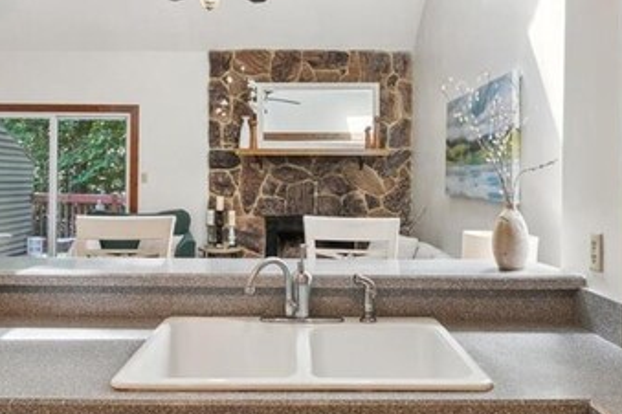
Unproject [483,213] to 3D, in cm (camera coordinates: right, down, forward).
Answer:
(108, 4, 408)

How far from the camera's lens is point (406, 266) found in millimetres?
2038

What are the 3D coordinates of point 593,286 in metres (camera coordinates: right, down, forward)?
(0.75, 0.21, 1.76)

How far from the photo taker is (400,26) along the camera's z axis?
6.22m

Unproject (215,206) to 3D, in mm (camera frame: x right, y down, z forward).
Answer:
(-947, -12, 6293)

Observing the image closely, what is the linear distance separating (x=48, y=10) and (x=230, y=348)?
524 centimetres

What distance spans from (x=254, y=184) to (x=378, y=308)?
4.70m

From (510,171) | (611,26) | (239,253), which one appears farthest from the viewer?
(239,253)

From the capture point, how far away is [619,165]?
1586 millimetres

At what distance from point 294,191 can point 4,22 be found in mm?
3230

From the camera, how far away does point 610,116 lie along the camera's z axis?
1.63 metres

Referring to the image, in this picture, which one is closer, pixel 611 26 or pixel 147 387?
pixel 147 387

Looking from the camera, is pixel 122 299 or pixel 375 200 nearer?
pixel 122 299

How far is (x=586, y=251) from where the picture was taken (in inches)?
69.9

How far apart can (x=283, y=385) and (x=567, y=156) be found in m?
1.12

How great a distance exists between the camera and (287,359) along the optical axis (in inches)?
68.0

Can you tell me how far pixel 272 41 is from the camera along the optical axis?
20.8 feet

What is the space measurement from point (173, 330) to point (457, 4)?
3767mm

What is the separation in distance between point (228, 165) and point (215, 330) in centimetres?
478

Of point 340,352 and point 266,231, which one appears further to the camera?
point 266,231

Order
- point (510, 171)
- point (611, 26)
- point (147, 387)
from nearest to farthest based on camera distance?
point (147, 387) < point (611, 26) < point (510, 171)

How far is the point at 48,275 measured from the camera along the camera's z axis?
1.83 metres

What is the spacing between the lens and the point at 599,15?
66.3 inches
